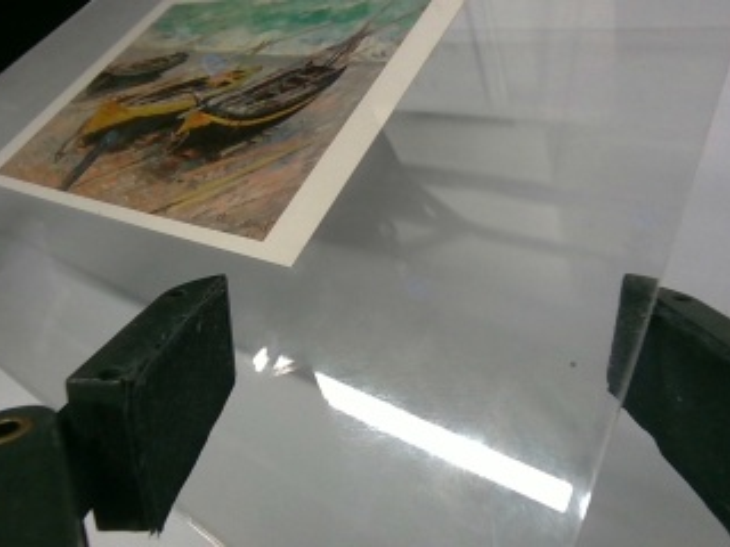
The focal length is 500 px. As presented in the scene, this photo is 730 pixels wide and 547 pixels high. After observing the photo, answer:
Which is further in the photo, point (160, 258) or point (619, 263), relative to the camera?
point (160, 258)

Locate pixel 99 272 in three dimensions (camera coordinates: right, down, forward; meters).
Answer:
(-0.132, -0.001, 0.250)

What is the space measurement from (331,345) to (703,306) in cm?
11.9

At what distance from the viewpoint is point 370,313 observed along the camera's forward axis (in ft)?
0.582

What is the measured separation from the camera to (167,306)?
8.4 cm

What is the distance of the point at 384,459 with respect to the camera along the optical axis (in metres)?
0.147

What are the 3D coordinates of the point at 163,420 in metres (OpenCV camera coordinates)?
(-0.028, 0.021, 0.070)

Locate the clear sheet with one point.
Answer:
(489, 283)

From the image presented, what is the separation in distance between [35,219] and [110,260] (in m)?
0.092

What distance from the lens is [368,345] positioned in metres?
0.171

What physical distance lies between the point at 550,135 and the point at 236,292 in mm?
142

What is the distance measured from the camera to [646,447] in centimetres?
12.4

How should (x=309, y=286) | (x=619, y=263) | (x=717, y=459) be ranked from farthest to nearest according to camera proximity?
(x=309, y=286) → (x=619, y=263) → (x=717, y=459)

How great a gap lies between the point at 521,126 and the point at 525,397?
11.5 centimetres

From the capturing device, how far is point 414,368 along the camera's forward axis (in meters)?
0.160

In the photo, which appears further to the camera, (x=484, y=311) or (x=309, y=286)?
(x=309, y=286)

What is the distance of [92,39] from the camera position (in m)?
0.454

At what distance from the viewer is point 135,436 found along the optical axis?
0.211ft
